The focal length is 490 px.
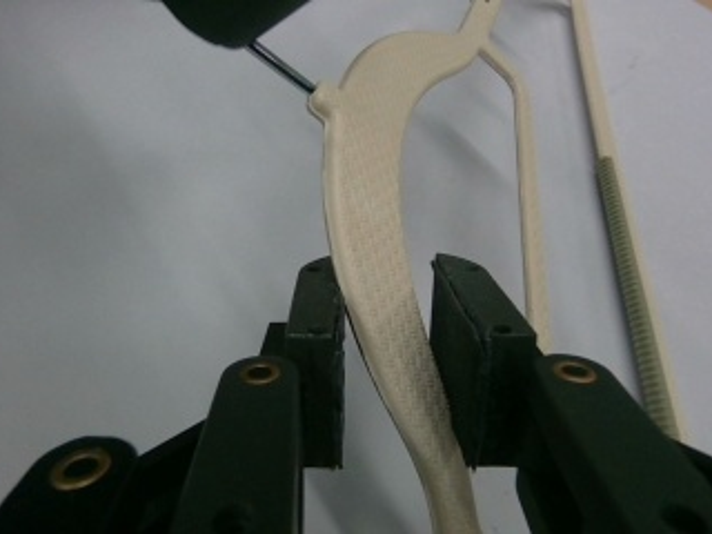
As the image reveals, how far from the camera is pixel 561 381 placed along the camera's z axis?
2.59 inches

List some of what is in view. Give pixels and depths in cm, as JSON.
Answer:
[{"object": "dark metal hook stem", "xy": [279, 65], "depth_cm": 20.5}]

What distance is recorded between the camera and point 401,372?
0.082 metres

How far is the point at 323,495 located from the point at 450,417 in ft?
0.163

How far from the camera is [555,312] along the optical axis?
15.4cm

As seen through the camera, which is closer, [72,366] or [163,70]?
[72,366]

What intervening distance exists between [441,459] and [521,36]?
0.764ft

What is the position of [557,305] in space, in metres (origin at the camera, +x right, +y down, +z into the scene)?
(0.064, 0.012, 0.155)

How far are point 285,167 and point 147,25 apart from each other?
106 millimetres

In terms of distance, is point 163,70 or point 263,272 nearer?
point 263,272

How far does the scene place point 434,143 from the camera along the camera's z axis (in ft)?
0.628

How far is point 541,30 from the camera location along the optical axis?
0.826 feet

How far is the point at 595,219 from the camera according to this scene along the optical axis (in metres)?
0.180

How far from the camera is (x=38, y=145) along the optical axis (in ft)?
0.544

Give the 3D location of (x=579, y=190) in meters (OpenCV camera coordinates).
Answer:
(0.086, -0.030, 0.187)

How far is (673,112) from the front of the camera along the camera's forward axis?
0.736ft

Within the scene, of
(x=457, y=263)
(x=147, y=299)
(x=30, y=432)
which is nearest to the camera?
(x=457, y=263)

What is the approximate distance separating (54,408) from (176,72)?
0.458 feet
